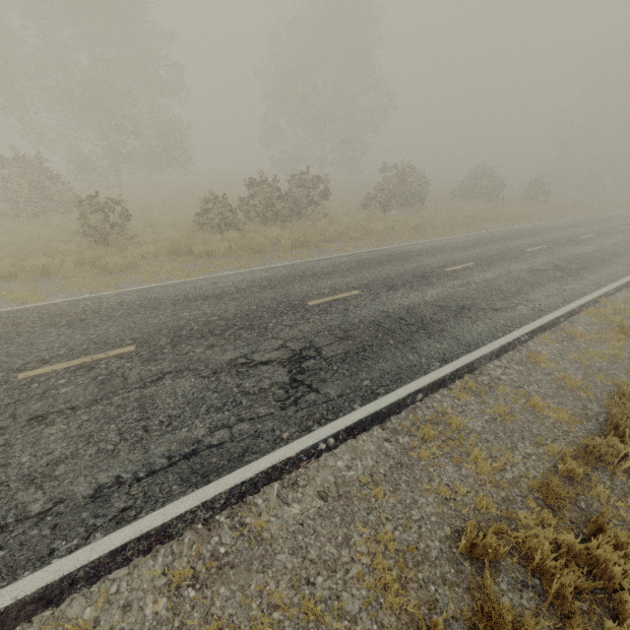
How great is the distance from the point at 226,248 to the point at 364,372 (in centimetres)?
915

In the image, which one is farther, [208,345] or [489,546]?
[208,345]

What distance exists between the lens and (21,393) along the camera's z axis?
196 inches

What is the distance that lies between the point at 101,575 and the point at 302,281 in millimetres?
7867

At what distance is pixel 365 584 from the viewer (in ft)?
10.2

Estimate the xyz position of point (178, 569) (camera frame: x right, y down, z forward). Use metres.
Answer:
(-1.34, 2.51, 3.11)

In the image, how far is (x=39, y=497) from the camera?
3602mm

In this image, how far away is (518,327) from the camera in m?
7.86

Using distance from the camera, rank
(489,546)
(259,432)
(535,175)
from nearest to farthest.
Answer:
(489,546) < (259,432) < (535,175)

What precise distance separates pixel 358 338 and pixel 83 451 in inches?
199

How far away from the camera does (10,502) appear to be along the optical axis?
139 inches

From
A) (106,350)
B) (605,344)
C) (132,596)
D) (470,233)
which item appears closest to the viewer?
(132,596)

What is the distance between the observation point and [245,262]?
12125 mm

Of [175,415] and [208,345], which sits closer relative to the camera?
[175,415]

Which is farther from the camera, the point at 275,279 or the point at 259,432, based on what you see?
the point at 275,279

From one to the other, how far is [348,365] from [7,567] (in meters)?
4.94

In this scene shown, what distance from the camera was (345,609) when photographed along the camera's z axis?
2877 mm

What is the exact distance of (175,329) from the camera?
6914mm

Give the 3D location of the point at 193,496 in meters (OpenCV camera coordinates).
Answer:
(-1.44, 2.15, 3.74)

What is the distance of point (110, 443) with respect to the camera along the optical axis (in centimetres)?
427

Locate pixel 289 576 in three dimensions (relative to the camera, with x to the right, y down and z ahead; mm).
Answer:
(-255, 2659, 3205)

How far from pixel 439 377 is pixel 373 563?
11.4 feet
